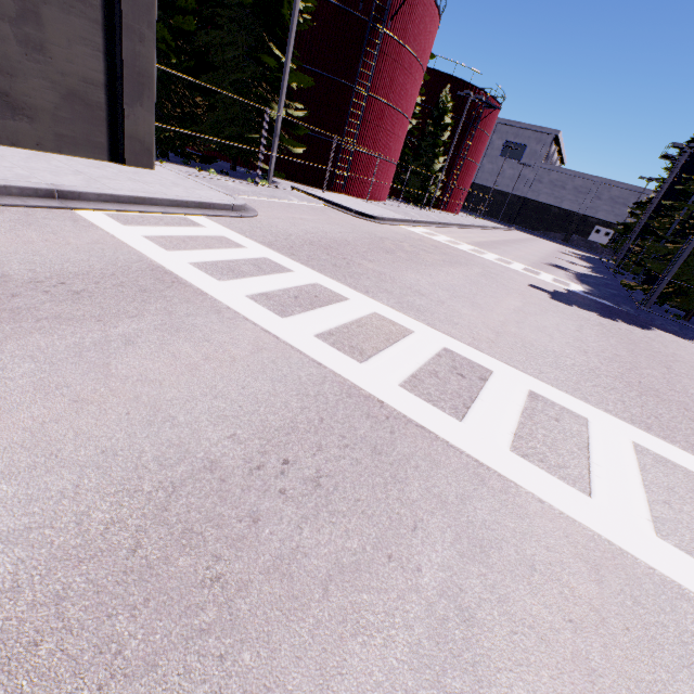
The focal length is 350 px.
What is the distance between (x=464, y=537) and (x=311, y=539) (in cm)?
120

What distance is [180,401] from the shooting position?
3.08 metres

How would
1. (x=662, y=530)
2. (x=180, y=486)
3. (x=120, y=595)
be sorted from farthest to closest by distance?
(x=662, y=530) > (x=180, y=486) > (x=120, y=595)

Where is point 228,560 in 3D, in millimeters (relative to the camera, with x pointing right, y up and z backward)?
(-707, -1269, -2066)

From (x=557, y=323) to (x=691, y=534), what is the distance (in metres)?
6.84

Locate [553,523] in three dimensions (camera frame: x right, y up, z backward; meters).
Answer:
(1.80, -1.54, -3.03)

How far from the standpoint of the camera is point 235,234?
834 centimetres

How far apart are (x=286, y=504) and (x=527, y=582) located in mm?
1801

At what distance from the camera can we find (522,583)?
2.45 meters

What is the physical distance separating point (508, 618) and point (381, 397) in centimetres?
222

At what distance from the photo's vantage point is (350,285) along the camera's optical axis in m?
7.32

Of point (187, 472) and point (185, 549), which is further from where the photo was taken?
point (187, 472)

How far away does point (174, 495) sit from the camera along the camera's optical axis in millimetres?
2324

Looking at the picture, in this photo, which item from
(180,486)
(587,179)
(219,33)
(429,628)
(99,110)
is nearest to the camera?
(429,628)

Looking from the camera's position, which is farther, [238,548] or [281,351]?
[281,351]

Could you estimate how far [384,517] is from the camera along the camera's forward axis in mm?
2613

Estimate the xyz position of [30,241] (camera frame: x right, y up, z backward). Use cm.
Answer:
(-460, 154, -505)

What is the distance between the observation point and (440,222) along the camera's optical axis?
2525 centimetres

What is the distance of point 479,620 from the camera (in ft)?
7.07

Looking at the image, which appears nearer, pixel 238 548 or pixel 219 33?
pixel 238 548

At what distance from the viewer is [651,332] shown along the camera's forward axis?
38.9ft

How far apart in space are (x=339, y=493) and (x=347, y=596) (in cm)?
72

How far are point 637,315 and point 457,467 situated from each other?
1560 cm
